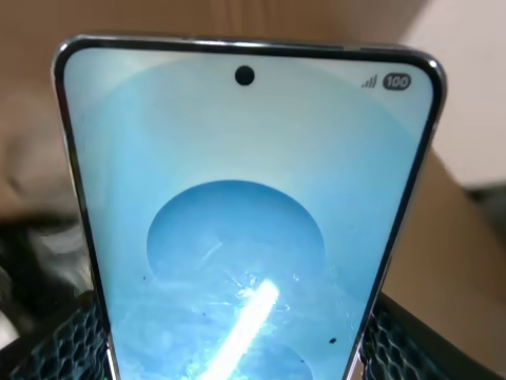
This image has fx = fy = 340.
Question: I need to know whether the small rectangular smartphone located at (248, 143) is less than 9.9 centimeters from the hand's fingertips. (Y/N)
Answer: Y

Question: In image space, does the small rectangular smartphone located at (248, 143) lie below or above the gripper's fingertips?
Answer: above

